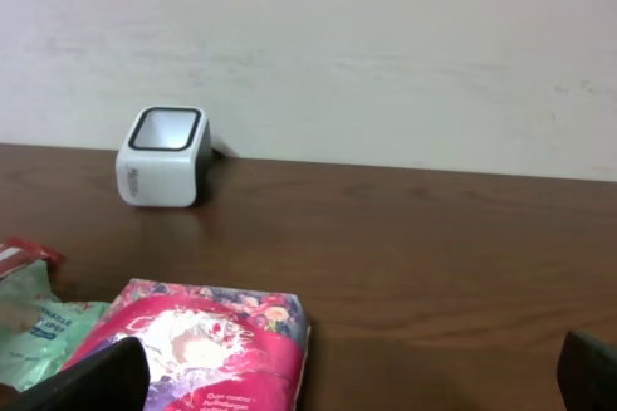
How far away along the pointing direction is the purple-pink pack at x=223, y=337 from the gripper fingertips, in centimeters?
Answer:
11.0
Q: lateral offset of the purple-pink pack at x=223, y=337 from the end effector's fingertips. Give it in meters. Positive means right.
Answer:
-0.070
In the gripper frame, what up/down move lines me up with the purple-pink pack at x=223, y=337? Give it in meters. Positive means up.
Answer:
-0.082
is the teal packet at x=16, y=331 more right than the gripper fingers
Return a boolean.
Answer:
False
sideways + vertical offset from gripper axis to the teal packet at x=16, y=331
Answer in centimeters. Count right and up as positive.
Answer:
-21.2, -9.8
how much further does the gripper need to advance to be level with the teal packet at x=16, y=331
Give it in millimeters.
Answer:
133
